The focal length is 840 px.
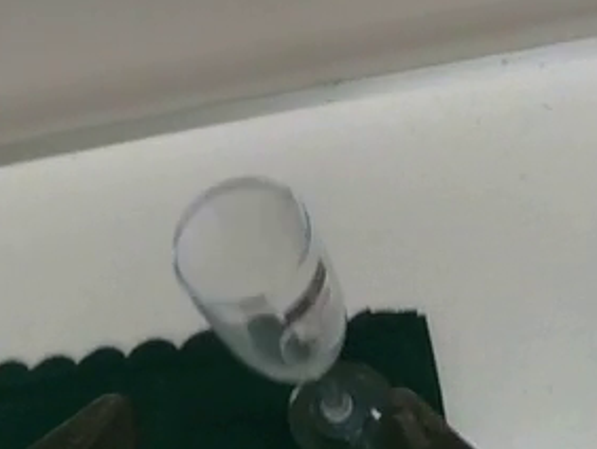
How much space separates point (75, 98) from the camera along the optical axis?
2.021ft

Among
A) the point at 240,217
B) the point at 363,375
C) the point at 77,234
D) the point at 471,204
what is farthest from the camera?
the point at 77,234

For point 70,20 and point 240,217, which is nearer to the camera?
point 240,217

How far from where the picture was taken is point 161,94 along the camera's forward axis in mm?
620

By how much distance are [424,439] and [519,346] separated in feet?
1.297

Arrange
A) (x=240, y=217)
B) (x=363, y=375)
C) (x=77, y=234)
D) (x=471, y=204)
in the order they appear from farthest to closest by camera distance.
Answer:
(x=77, y=234) → (x=471, y=204) → (x=363, y=375) → (x=240, y=217)

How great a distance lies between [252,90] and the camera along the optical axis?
620mm

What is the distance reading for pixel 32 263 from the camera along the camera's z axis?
589 millimetres

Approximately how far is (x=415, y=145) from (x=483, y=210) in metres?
0.069

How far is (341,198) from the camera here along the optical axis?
567 millimetres

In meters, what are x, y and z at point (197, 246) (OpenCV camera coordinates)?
(-0.036, 0.008, 0.298)

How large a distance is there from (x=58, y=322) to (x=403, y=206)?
244 millimetres

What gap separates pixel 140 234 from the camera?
584 millimetres

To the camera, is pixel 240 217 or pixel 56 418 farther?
pixel 56 418

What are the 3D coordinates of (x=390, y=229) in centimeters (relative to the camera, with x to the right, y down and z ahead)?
(5.9, 0.4, 54.7)

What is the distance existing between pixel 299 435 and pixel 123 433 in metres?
0.358

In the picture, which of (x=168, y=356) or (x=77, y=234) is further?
(x=77, y=234)

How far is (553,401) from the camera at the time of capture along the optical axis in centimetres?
46.9

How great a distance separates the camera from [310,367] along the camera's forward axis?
13.35 inches

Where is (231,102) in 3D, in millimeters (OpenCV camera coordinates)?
(-49, -88, 626)

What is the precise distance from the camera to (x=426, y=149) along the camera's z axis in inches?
22.62

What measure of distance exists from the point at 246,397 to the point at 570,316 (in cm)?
19.9

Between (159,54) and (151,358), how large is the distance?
0.208m
